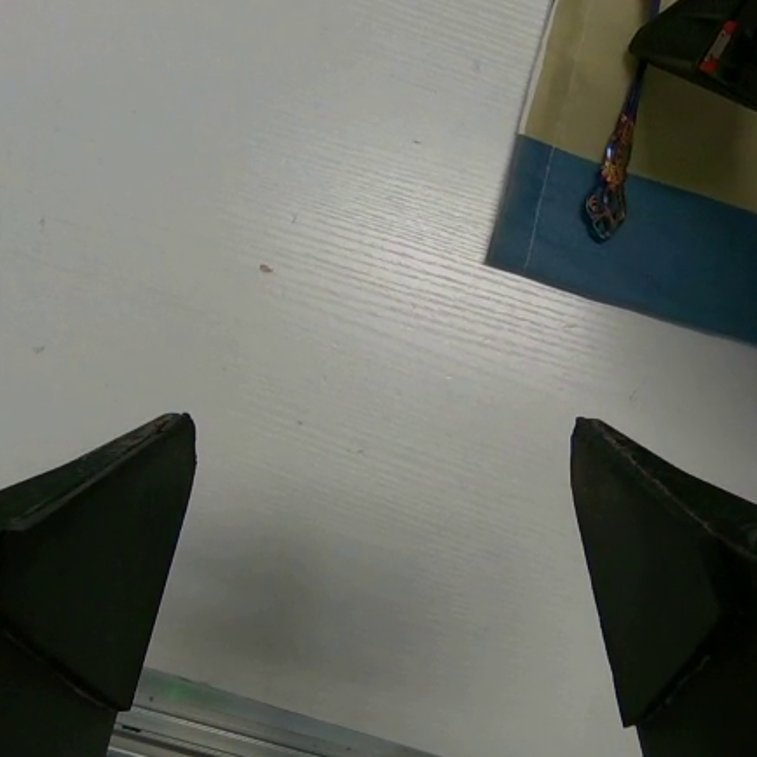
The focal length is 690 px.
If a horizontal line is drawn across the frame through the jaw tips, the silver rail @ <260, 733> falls below it.
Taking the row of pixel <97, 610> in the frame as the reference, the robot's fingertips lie above it.
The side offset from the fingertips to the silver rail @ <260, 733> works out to 2.6 in to the left.
